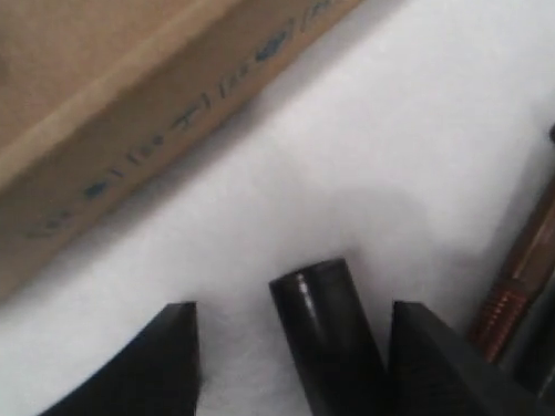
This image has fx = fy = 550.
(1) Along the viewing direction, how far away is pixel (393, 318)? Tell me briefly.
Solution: Around 11.3 centimetres.
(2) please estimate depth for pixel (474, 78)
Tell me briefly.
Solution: I'd say 12.4 centimetres.
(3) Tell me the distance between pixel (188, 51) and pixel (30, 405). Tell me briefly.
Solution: Approximately 8.4 centimetres.
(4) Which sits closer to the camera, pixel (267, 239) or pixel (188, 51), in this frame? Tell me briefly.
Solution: Pixel (188, 51) is the nearer one.
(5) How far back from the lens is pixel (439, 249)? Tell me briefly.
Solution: Depth: 12.1 centimetres.
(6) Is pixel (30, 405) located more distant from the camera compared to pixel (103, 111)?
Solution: Yes
